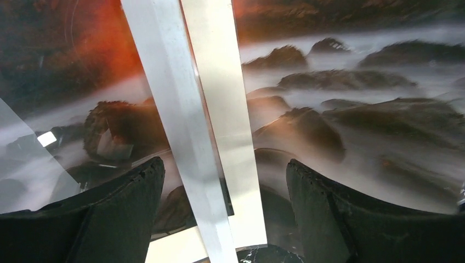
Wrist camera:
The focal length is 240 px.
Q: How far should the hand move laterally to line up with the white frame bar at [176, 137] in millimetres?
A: 29 mm to the left.
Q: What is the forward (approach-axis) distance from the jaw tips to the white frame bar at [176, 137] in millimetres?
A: Around 7 mm.
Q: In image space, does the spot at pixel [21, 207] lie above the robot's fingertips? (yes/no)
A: No.
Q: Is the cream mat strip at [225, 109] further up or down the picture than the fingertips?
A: Up.
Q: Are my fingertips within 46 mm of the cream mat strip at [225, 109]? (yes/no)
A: Yes.
